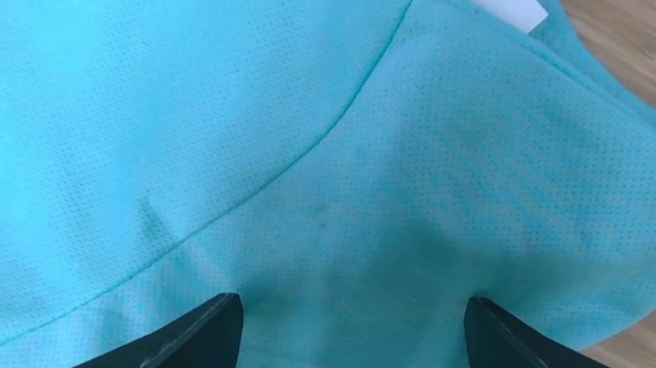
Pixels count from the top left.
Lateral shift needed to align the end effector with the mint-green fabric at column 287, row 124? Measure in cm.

Looks like 1.8 centimeters left.

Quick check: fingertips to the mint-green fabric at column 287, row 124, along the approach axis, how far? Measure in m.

0.037 meters more.

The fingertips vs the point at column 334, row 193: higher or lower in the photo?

In the photo, the fingertips appear lower than the point at column 334, row 193.

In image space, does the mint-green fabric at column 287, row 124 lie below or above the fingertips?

In the shot, the mint-green fabric at column 287, row 124 is above the fingertips.

